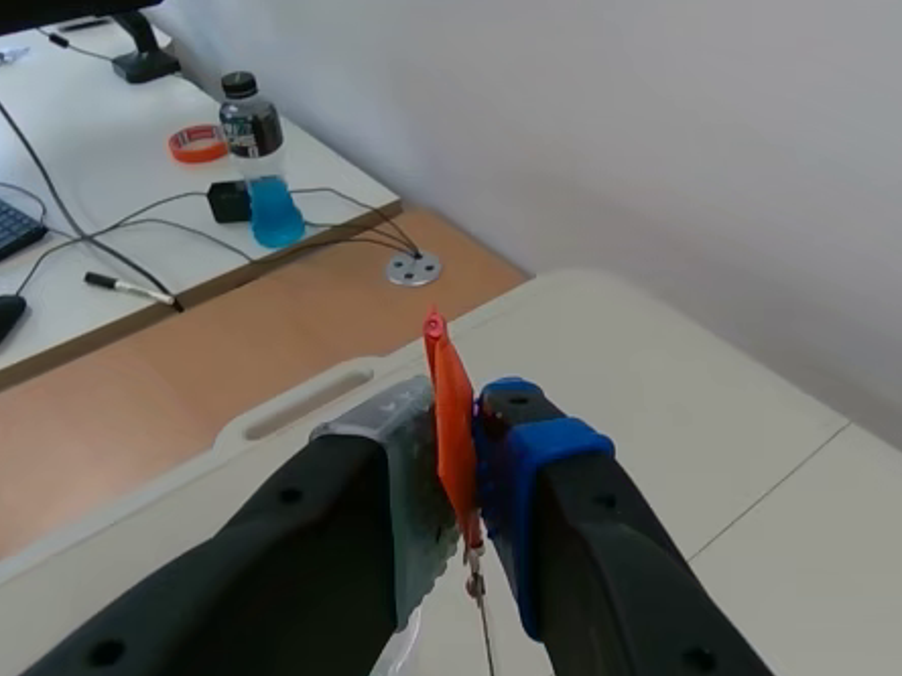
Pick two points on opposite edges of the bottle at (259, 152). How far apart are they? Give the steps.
True size ≈ 22.9 cm
Endpoints: (235, 71), (287, 244)
Apparent size = √((287 − 235)² + (244 − 71)²) = 181 px
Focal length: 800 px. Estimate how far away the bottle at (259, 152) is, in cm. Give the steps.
Distance from the camera = focal length × true size / apparent size = 800 × 22.9 / 181 = 101.2 cm
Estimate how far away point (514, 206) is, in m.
0.988
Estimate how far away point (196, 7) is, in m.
1.419
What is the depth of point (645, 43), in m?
0.714
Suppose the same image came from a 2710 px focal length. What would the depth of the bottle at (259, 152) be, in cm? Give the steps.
Distance from the camera = focal length × true size / apparent size = 2710 × 22.9 / 181 = 342.9 cm
